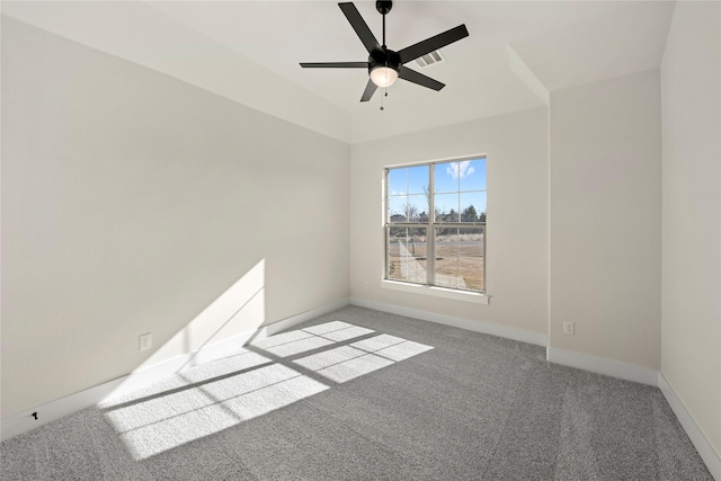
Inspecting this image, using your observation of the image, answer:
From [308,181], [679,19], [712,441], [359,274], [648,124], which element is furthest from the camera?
[359,274]

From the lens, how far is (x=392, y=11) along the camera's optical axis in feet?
7.50

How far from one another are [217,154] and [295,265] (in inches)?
64.1

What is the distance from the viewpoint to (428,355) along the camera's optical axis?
3.01m

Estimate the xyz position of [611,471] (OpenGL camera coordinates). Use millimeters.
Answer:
(1349, -1243, -1568)

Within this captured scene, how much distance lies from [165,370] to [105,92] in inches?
90.3

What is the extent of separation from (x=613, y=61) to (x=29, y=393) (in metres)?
4.94

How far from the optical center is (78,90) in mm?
2074

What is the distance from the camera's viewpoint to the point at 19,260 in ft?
6.09

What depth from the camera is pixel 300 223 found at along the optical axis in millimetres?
3934

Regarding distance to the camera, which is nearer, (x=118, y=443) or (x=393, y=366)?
(x=118, y=443)

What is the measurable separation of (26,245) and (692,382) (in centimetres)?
431

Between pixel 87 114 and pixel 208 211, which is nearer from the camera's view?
pixel 87 114

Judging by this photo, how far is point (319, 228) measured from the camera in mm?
4242

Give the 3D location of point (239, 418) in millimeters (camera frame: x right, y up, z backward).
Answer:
(-842, -1237, -2025)

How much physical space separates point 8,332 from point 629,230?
15.1 ft

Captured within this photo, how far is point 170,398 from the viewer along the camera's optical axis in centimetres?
226

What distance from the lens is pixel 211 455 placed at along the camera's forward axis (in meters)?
1.69

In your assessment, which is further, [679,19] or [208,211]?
[208,211]

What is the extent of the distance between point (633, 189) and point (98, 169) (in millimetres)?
4270

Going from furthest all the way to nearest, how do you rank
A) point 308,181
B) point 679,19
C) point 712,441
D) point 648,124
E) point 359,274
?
point 359,274, point 308,181, point 648,124, point 679,19, point 712,441

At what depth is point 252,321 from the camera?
11.0 ft

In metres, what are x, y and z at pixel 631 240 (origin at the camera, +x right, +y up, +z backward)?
(2.31, 0.00, -2.48)
